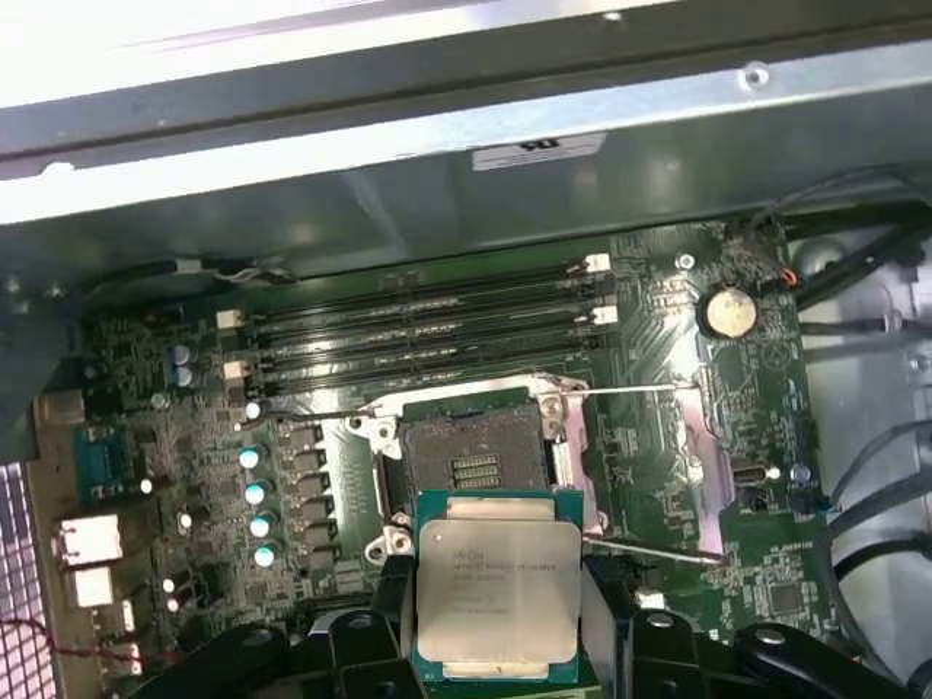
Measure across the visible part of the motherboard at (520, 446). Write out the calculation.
Actual span: about 30.7 cm
Edges: (78, 481), (811, 424)
Span in the image = sqrt((811 - 78)^2 + (481 - 424)^2) = 735 px
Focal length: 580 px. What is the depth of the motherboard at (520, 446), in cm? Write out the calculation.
Depth = focal length * actual span / span in the image = 580 * 30.7 / 735 = 24.2 cm
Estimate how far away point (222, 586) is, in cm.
24.7
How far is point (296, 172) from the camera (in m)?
0.10
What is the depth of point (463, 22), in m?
0.27
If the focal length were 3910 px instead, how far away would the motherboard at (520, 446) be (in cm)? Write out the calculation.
Depth = focal length * actual span / span in the image = 3910 * 30.7 / 735 = 163.3 cm
